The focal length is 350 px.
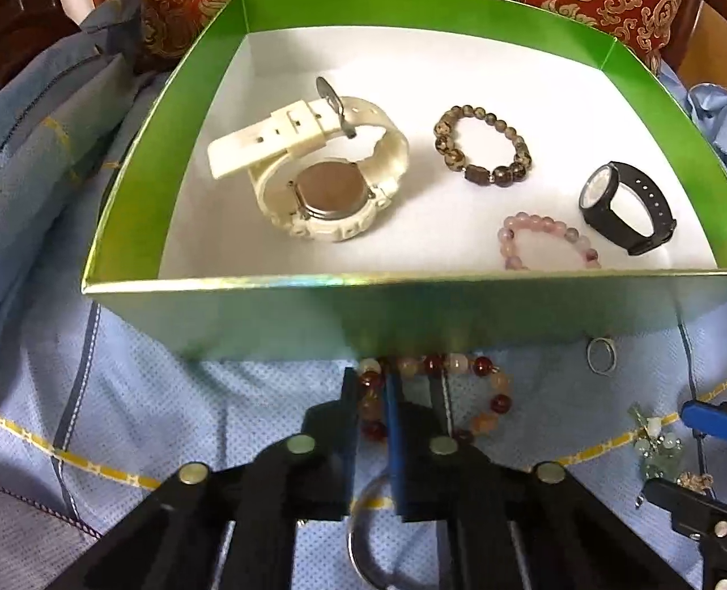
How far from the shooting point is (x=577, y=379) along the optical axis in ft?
0.430

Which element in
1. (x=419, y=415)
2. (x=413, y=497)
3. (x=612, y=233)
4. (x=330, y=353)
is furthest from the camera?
(x=612, y=233)

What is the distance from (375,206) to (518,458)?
0.121m

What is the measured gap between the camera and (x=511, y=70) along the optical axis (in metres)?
0.196

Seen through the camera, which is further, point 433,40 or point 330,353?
point 433,40

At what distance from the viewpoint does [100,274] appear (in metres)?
0.069

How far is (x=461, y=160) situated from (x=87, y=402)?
0.217 metres

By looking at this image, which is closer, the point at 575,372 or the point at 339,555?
the point at 339,555

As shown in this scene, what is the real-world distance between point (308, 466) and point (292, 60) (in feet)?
0.768

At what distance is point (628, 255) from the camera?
15.5cm

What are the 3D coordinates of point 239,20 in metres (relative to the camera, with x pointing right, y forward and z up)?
(-0.075, 0.149, 0.163)

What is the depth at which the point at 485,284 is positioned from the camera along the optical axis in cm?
7.1

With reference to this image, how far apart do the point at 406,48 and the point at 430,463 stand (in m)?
0.234

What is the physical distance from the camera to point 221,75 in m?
0.143

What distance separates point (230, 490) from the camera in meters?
0.069

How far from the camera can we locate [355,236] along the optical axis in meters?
0.152

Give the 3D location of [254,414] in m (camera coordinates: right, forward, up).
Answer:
(-0.041, 0.121, -0.045)

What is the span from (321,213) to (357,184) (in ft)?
0.070

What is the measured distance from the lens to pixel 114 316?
128 millimetres

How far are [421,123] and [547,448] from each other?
182 millimetres

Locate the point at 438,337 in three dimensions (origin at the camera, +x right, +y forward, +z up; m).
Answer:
(0.024, 0.107, -0.014)

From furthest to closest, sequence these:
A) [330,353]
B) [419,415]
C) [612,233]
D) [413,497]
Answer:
[612,233] > [330,353] > [419,415] > [413,497]

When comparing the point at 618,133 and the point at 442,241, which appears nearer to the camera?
the point at 442,241
